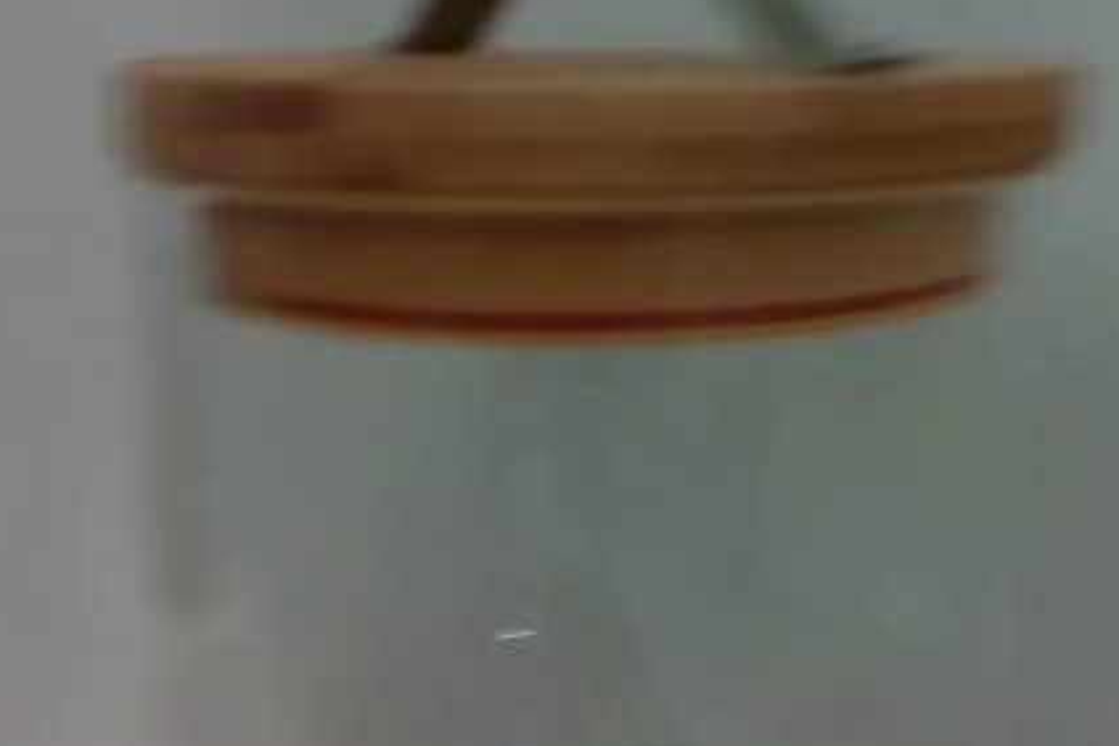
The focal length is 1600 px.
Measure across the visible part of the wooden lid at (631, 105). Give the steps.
True size ≈ 15.0 cm
Opposite edges: (133, 105), (1070, 105)
Size in pixels = 1070 - 133 = 937 px
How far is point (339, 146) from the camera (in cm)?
23.4
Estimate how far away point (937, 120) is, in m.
0.228
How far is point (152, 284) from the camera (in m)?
0.546
